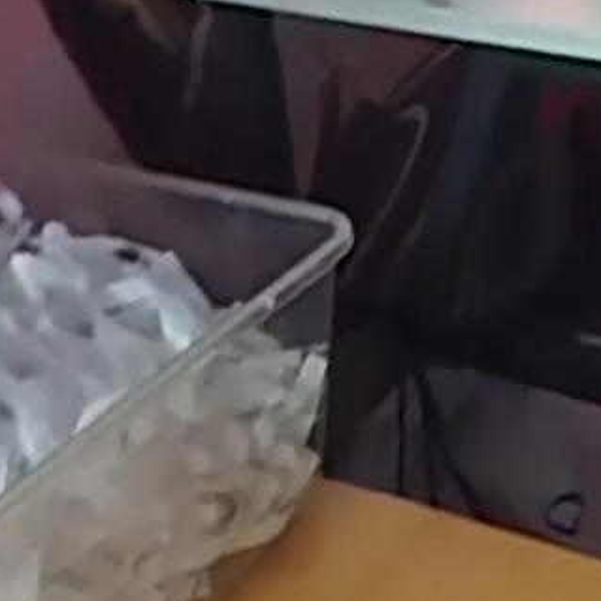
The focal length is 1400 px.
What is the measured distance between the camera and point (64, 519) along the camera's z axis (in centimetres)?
51.0

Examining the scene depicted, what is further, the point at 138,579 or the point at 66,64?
the point at 66,64

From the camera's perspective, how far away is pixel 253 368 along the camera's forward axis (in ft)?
2.001

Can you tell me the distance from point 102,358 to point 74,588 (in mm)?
106

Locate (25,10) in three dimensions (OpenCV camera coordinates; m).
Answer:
(-0.152, -0.161, 0.803)

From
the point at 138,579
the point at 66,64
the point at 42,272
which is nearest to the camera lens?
the point at 138,579

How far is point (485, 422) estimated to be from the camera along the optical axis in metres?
1.211

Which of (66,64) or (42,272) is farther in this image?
(66,64)

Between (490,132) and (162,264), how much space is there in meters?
1.098

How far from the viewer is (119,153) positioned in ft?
2.877

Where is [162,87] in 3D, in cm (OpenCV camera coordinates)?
(-8.7, -13.5, 90.8)

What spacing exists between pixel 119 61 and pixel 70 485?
0.428 meters

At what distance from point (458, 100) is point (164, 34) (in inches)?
30.28

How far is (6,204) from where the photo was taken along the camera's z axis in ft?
2.265

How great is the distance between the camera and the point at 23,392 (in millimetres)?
546

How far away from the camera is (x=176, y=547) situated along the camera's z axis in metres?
0.558

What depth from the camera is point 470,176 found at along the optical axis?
1.763 meters

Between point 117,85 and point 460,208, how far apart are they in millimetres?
997

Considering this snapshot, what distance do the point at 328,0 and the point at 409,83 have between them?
860 mm

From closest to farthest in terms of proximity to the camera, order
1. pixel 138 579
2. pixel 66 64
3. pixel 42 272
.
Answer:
pixel 138 579 < pixel 42 272 < pixel 66 64

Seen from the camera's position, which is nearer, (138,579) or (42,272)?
(138,579)

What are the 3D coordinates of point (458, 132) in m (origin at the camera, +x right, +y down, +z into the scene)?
(0.191, -0.202, 1.686)

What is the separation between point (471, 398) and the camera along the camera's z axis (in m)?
1.192
